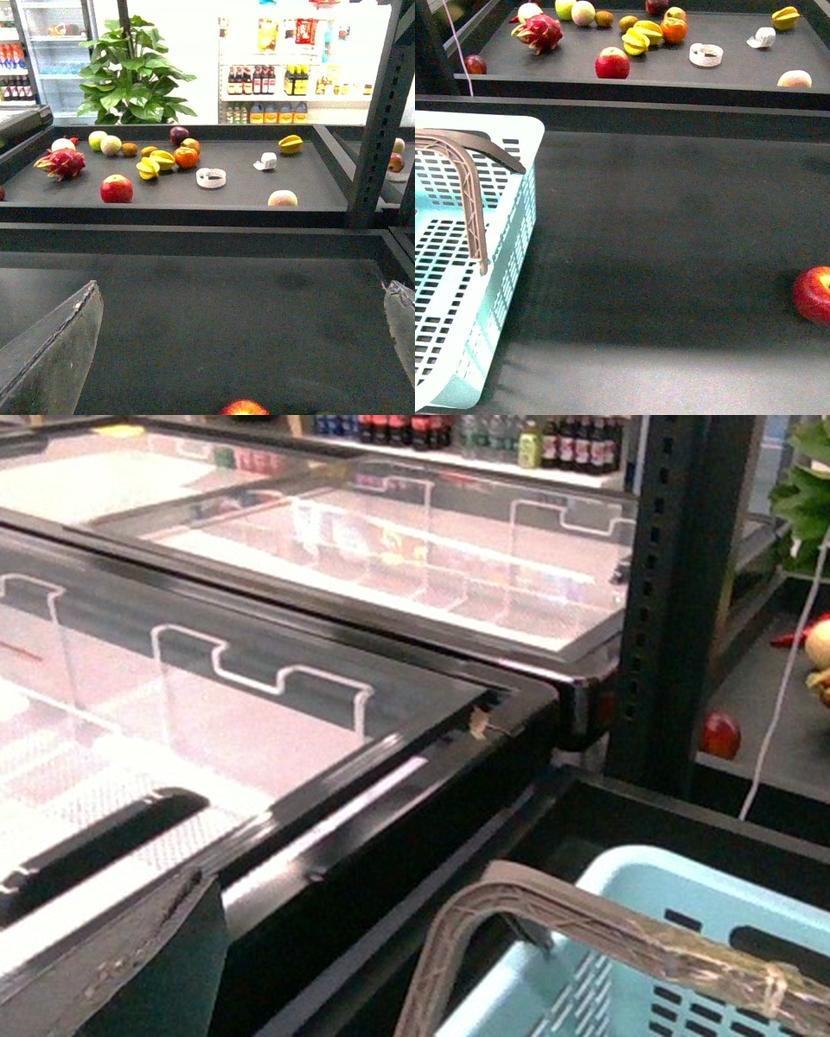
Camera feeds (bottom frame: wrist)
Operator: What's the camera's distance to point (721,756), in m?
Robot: 0.963 metres.
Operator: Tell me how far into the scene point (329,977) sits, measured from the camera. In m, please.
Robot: 0.593 metres.
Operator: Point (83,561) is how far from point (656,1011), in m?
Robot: 0.947 metres.
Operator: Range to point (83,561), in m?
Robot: 1.149 metres.
